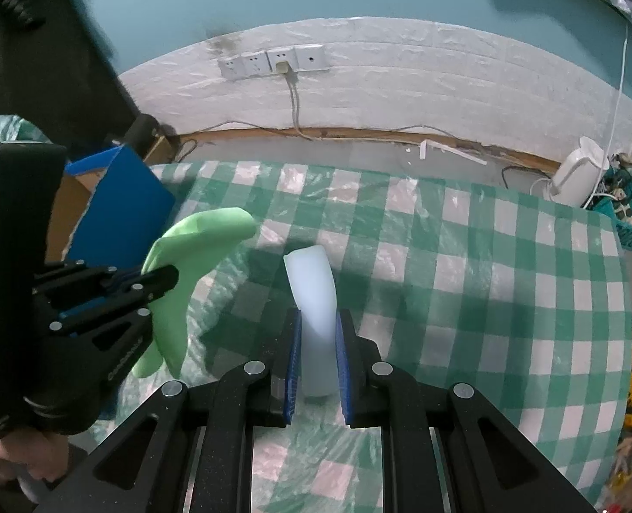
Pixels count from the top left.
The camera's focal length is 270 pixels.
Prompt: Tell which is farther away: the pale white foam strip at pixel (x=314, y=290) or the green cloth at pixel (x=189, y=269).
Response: green cloth

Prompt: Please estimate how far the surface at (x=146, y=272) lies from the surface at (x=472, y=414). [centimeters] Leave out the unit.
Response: 18.6

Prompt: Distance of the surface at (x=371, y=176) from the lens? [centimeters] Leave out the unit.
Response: 26.1

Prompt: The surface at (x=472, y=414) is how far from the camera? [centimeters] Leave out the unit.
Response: 5.1

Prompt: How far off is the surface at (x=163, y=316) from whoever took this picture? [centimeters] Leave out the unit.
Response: 16.5

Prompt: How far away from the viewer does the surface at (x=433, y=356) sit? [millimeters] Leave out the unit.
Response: 207

